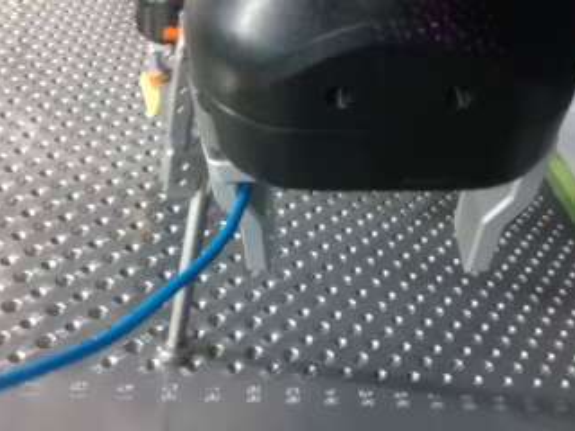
more remote of the surface at (85, 149) and the surface at (135, 38):
The surface at (135, 38).
the surface at (392, 343) depth estimate:
0.31m.
the surface at (304, 388) observed depth:
0.28m.
distance camera to the surface at (423, 347):
0.32m.
distance from camera to the surface at (105, 153):
0.39m.
the surface at (306, 385) depth from viewpoint:
0.28m.
